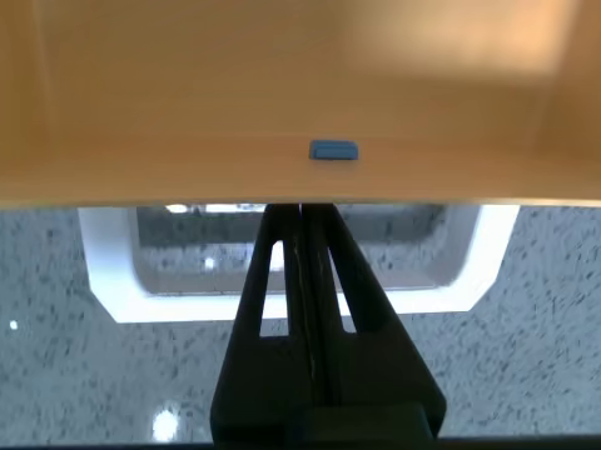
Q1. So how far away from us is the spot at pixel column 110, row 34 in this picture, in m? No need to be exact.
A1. The camera is 0.13 m from the spot at pixel column 110, row 34.

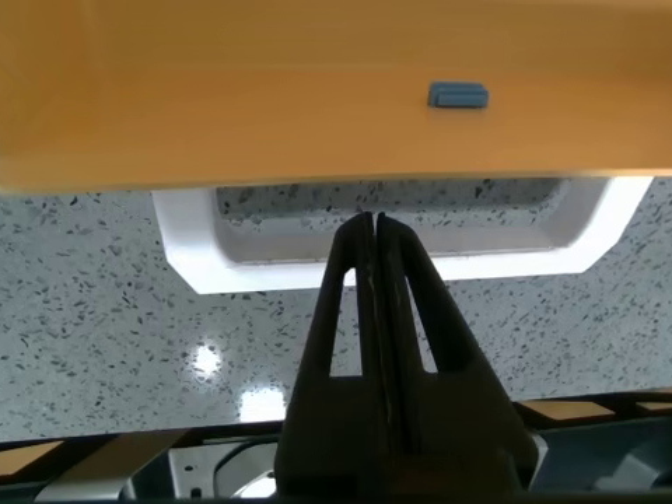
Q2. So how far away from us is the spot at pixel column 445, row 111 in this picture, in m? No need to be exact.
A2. The camera is 0.11 m from the spot at pixel column 445, row 111.

